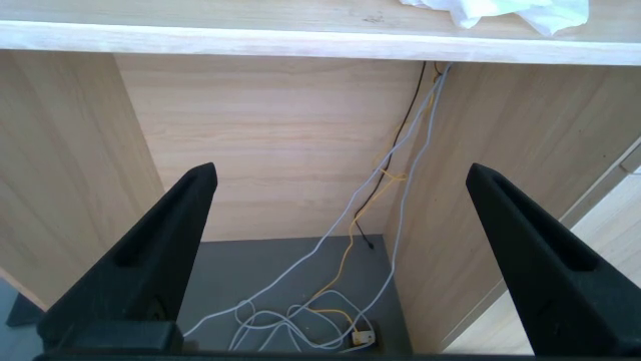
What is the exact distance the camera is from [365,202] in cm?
112.5

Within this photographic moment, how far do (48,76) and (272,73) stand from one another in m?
0.412

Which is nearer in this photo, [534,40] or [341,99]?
[534,40]

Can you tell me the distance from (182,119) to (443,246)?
0.715 m

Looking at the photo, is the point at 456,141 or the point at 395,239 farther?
the point at 395,239

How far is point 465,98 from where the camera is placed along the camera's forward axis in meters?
0.710

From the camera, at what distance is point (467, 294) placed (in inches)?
29.00

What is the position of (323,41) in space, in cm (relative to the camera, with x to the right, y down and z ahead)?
(0.1, -10.3, 22.7)

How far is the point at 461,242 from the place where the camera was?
2.467 ft

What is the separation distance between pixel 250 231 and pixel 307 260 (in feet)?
0.736

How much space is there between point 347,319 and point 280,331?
0.208 metres

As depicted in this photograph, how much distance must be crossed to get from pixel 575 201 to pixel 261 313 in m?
0.878

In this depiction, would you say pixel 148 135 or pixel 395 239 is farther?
pixel 395 239

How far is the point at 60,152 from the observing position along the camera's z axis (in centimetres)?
54.5

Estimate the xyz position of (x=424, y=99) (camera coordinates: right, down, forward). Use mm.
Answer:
(255, -233, 834)

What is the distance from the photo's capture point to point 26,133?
478mm

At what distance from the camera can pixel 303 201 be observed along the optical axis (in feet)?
3.617

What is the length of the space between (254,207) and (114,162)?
46.3cm

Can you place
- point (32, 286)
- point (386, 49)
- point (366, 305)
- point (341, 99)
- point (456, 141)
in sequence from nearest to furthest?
point (386, 49) < point (32, 286) < point (456, 141) < point (341, 99) < point (366, 305)

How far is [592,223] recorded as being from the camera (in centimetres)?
45.8

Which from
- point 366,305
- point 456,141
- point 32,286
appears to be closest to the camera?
point 32,286

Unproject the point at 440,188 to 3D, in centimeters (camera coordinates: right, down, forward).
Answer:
(29.2, -1.5, 83.0)

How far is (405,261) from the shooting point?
3.473 ft
